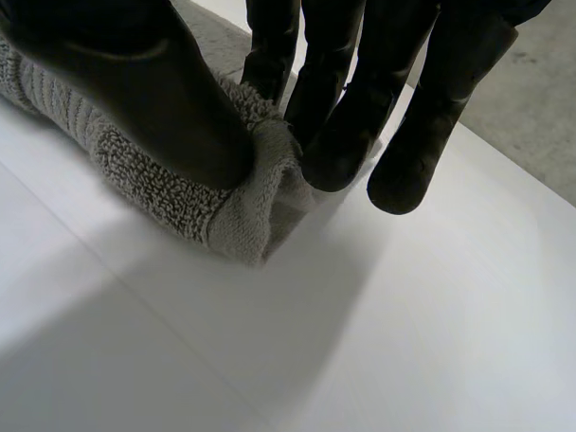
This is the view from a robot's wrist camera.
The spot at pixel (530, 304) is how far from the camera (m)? About 0.315 metres
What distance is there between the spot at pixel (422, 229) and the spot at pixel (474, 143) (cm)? About 25.0 centimetres
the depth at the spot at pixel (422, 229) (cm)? About 31.7 centimetres
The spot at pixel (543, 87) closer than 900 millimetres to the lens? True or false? True
